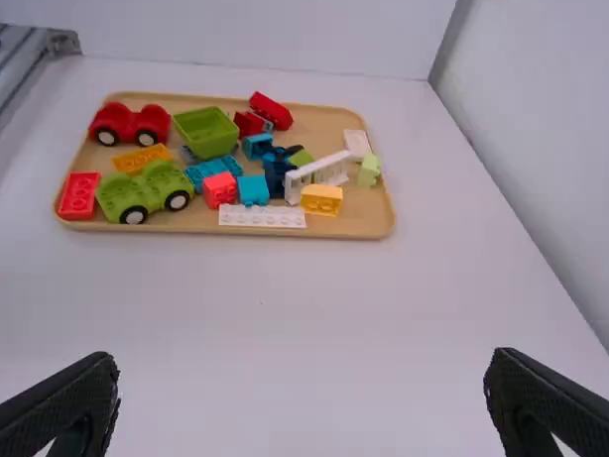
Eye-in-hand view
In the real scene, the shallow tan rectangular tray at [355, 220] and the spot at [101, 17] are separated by 52.1 centimeters, point to point.
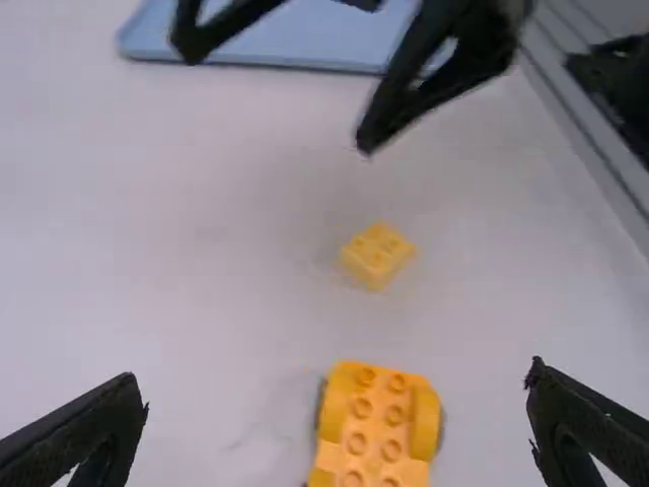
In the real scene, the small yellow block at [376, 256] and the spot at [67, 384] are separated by 18.9 centimeters, point to point.
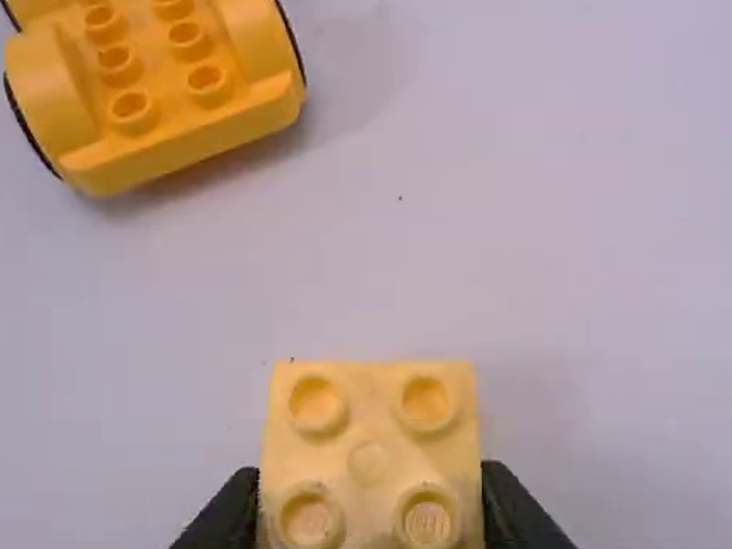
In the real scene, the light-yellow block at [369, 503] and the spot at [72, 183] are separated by 9.0 centimeters, point to point.
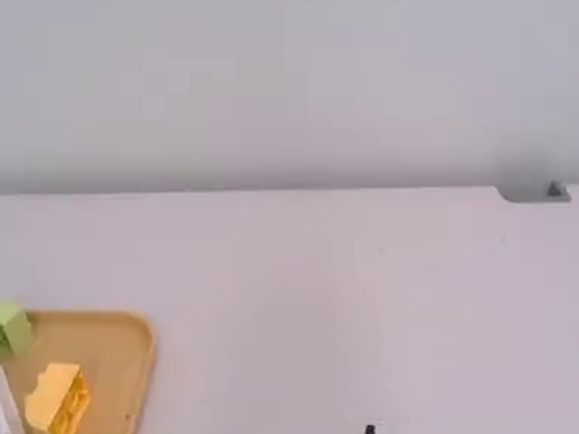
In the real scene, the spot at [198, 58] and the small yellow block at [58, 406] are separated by 32.9 centimeters, point to point.
